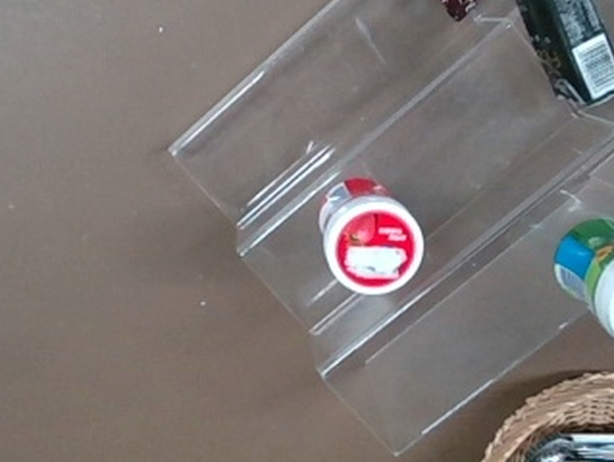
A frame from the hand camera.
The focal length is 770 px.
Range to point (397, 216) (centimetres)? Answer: 37.9 centimetres
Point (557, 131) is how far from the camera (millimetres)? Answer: 569 millimetres
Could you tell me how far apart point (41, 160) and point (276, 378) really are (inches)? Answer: 9.6 inches
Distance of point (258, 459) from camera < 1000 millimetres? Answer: Yes
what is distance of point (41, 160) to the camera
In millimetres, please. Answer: 555 millimetres
